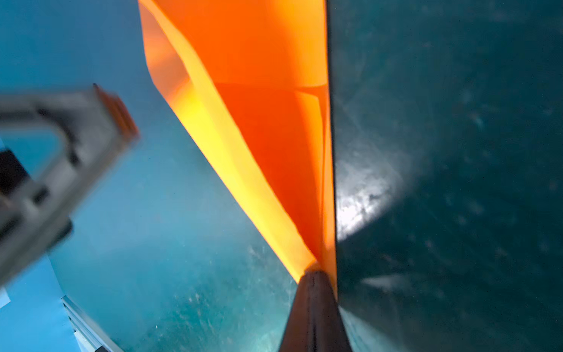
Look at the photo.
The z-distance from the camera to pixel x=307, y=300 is 8 centimeters.
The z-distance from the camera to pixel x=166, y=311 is 22 centimeters.
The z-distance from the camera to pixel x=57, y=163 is 8 centimeters.
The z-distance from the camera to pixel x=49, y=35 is 20 centimeters.
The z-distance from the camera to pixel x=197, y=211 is 14 centimeters.
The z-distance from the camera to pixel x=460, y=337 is 7 centimeters.
